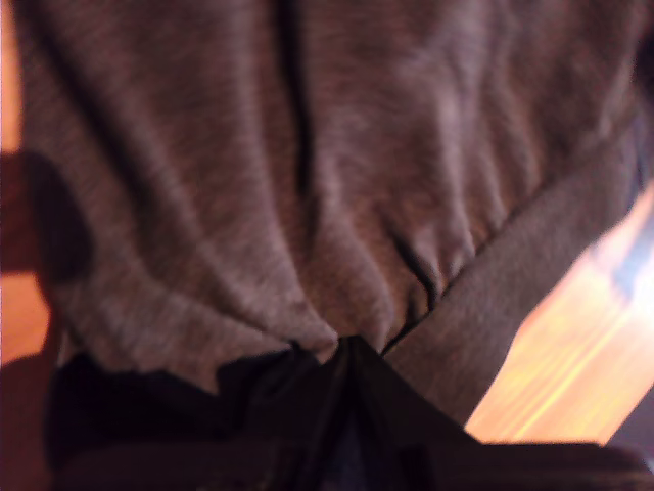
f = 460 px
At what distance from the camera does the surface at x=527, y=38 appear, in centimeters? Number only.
15.1

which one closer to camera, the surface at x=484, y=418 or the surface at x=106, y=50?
surface at x=106, y=50

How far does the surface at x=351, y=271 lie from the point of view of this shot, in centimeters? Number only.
13.2

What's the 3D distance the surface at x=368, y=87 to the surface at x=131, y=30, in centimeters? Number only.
6.0

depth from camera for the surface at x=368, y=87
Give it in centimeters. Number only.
12.8

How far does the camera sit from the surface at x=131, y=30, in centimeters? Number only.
9.8

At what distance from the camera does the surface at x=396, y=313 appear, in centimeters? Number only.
14.3

